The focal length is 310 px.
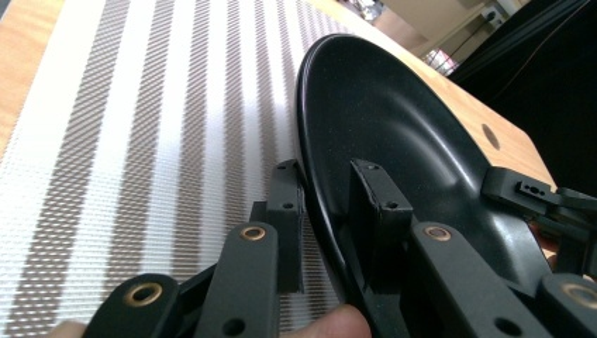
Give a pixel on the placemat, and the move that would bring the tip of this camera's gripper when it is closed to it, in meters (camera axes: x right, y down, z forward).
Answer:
(141, 141), offset (-0.083, -0.020, 0.029)

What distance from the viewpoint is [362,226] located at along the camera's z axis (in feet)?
0.28

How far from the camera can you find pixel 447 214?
199 millimetres

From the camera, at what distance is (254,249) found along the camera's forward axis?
0.212ft

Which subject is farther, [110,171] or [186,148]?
[186,148]

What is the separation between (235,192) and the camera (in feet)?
0.53

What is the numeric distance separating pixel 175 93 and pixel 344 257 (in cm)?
13.1

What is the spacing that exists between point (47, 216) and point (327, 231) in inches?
4.00

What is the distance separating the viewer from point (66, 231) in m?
0.11

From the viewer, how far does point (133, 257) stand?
0.393 feet

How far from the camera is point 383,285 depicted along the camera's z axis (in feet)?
0.26

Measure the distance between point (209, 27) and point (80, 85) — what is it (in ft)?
0.31

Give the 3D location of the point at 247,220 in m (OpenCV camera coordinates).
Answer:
(-0.027, 0.026, 0.157)

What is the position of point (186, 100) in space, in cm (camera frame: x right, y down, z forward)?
(-6.2, -3.8, 16.7)

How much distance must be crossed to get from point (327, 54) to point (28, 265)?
0.518 feet

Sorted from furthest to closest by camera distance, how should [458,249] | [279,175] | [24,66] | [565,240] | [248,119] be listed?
[565,240]
[248,119]
[24,66]
[279,175]
[458,249]

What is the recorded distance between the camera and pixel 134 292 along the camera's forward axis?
5.6cm

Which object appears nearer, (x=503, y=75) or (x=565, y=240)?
(x=565, y=240)
